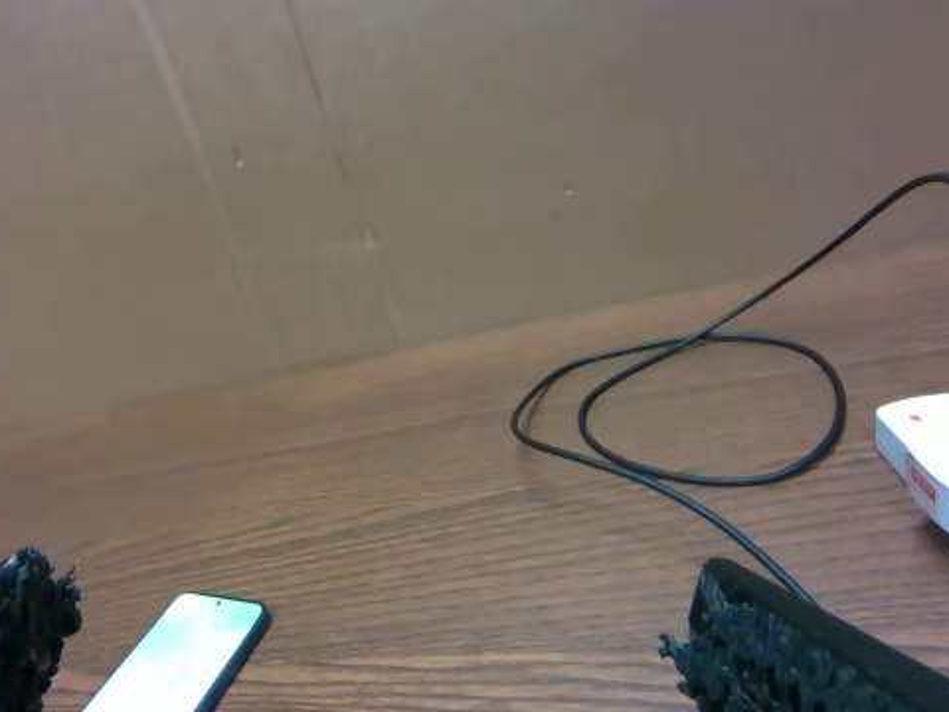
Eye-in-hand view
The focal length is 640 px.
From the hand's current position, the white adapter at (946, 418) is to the right.
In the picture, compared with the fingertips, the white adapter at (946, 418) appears higher.
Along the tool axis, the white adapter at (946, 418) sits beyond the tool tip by 20.1 cm.
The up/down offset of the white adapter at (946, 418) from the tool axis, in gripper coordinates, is 8.8 cm down.
